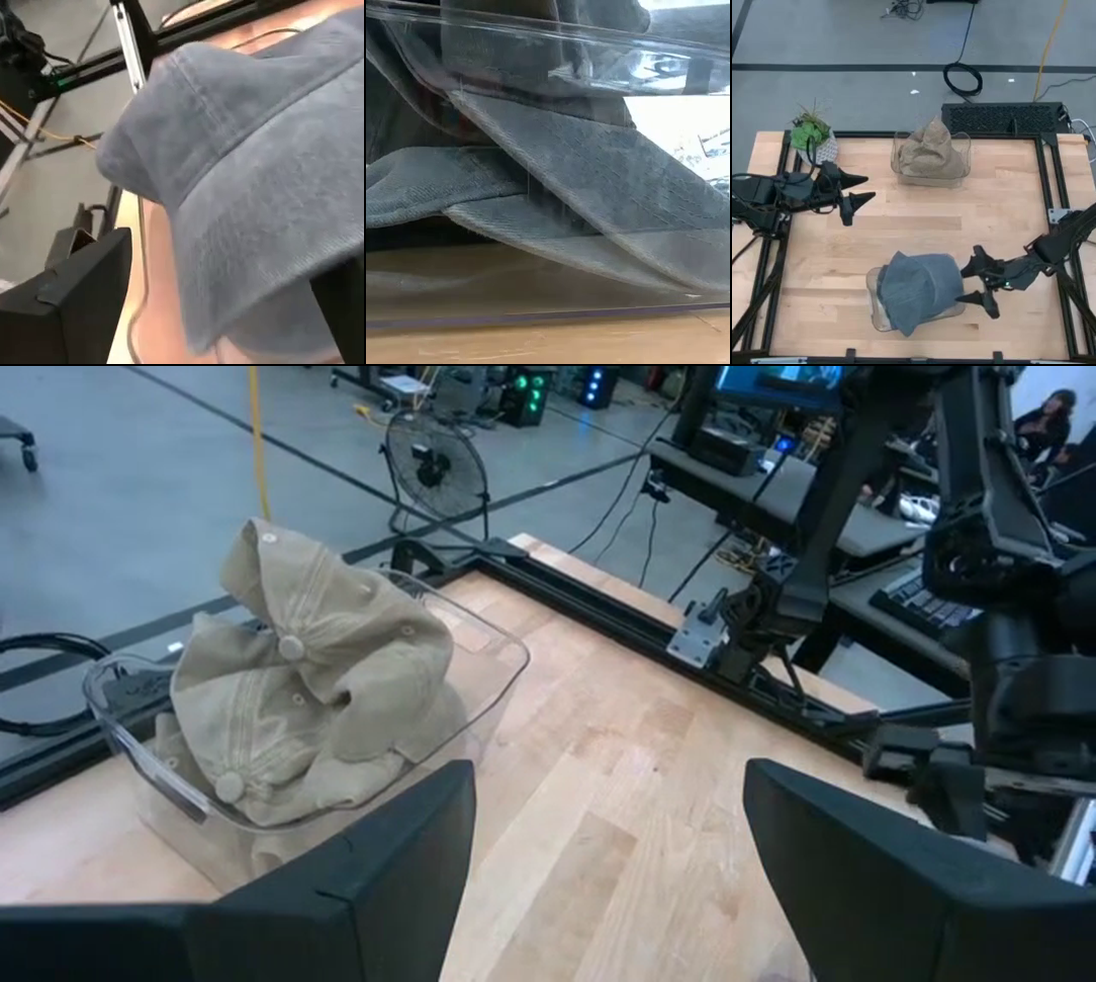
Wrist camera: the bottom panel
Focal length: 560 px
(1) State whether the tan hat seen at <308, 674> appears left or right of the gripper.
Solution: Confirmed: left.
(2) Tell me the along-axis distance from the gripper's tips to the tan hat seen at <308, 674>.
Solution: Around 23.8cm to go.
